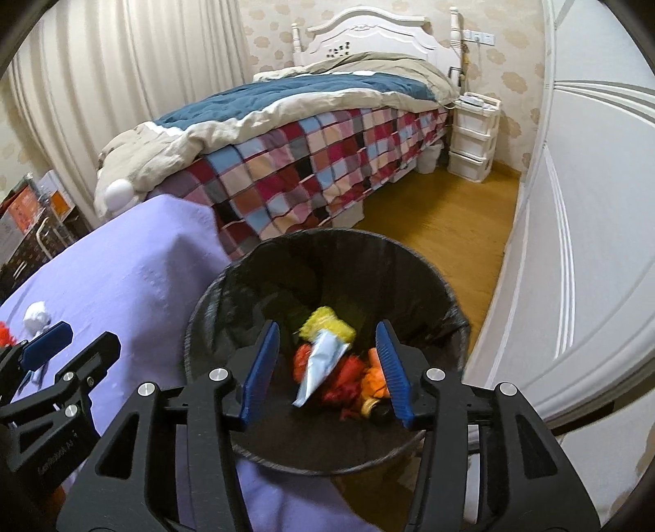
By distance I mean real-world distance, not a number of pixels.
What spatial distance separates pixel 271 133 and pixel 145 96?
1.666 meters

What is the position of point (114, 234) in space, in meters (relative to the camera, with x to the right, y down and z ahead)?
(-0.295, -0.041, 0.254)

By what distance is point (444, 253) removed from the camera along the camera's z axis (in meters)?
1.019

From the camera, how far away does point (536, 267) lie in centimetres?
38.0

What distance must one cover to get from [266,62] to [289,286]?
262.4 centimetres

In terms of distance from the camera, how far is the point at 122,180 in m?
0.299

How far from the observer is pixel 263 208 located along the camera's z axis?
59.2 centimetres

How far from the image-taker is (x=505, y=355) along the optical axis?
0.346 metres

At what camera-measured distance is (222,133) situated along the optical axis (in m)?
0.439

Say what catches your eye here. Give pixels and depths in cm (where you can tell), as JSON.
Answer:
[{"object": "yellow wrapper", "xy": [328, 325]}, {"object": "pale blue wrapper", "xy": [319, 364], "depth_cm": 25.9}, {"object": "black trash bin", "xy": [328, 242], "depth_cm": 31.5}, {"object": "bed", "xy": [307, 164], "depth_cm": 65.2}, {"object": "white wardrobe door", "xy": [573, 246]}]

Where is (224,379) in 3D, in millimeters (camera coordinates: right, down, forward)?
(-34, 37, 71)

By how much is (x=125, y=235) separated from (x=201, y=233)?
0.355 ft

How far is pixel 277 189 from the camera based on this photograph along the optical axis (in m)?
0.605

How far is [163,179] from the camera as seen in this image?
0.385 meters

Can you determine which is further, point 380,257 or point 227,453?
point 380,257

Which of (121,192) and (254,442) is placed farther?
(121,192)

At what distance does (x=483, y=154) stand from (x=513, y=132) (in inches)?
15.84

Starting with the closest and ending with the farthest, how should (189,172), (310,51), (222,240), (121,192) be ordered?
(121,192) → (189,172) → (222,240) → (310,51)
